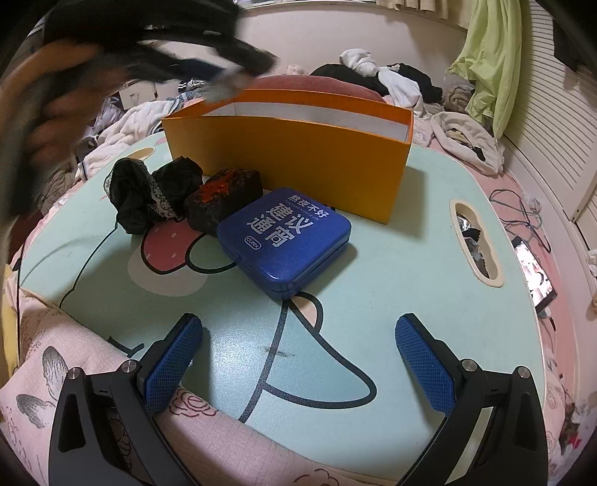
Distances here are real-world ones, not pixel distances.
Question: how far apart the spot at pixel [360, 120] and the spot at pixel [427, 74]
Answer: 1236 millimetres

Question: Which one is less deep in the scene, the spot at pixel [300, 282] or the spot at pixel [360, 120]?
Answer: the spot at pixel [300, 282]

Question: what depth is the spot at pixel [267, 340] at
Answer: 109 millimetres

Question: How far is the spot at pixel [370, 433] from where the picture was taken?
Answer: 74 millimetres

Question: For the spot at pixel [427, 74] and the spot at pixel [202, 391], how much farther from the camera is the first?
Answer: 793 millimetres

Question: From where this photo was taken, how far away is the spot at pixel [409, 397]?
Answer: 84 millimetres

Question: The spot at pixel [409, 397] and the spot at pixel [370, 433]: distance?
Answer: 26 millimetres

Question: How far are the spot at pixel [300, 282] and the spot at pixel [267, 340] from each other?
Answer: 35 millimetres

